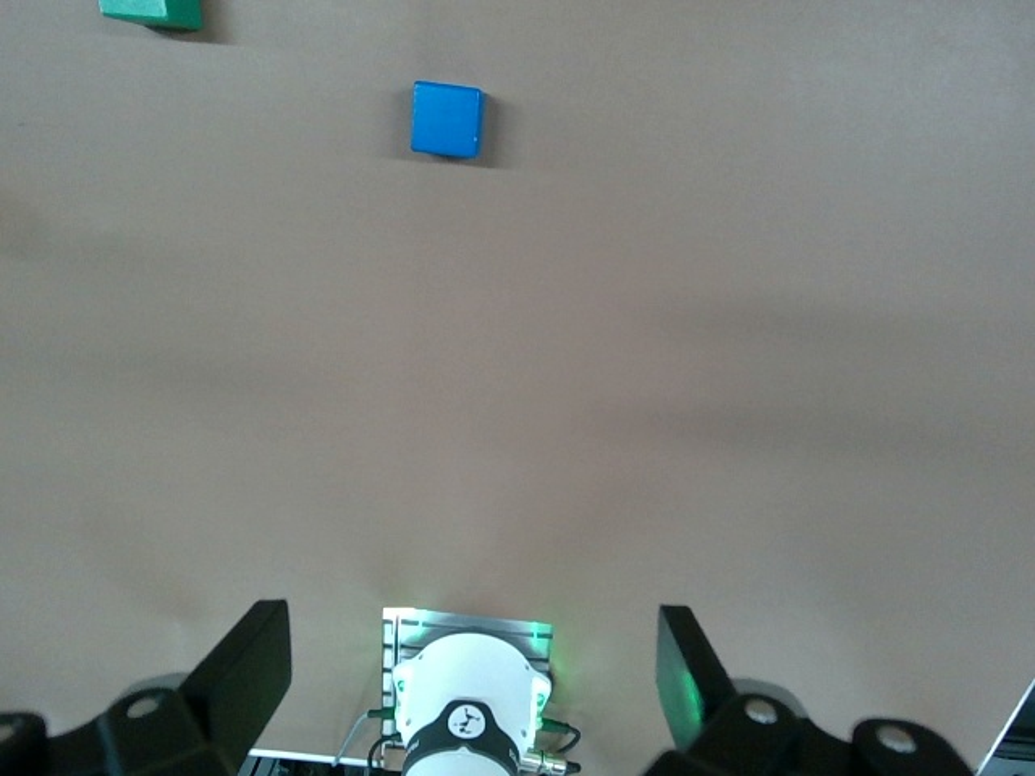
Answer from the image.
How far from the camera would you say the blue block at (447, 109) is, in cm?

About 46.9 centimetres

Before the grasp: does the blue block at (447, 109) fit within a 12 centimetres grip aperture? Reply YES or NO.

YES

